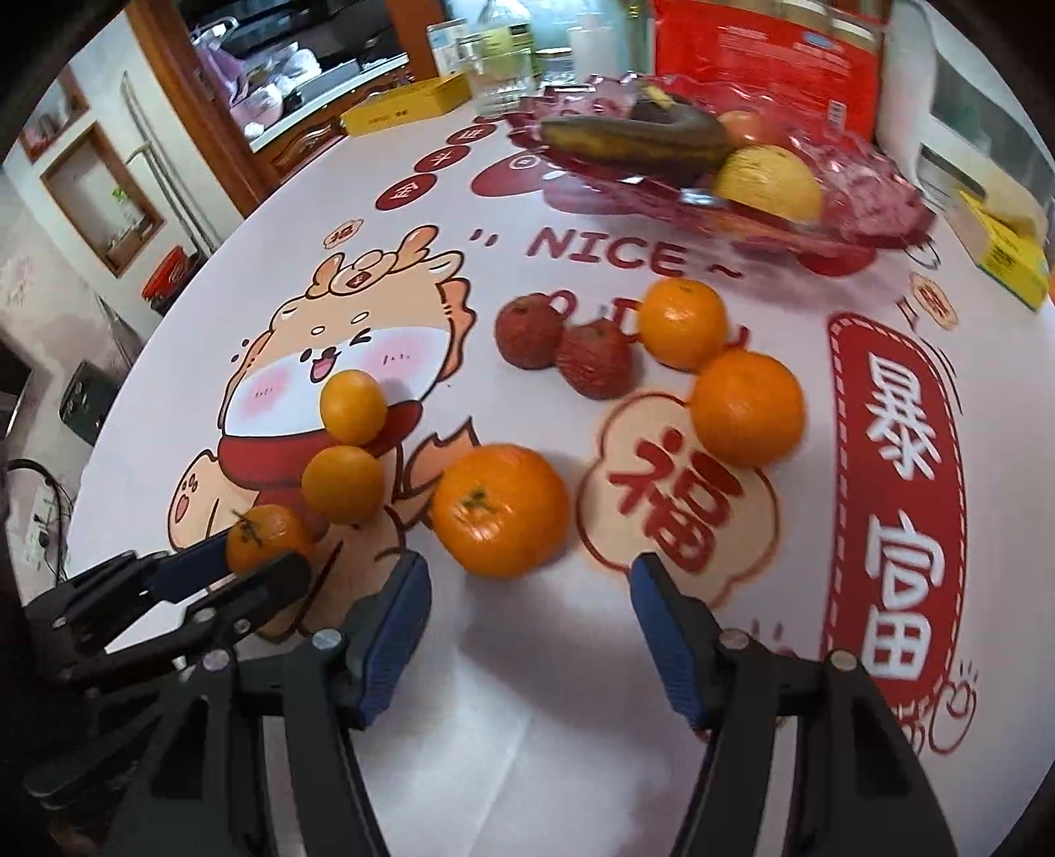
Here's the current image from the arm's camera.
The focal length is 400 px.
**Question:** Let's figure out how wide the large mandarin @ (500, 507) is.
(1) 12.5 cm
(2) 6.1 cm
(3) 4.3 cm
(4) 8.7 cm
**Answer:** 3

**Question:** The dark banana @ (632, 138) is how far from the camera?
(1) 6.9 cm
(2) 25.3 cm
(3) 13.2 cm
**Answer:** 3

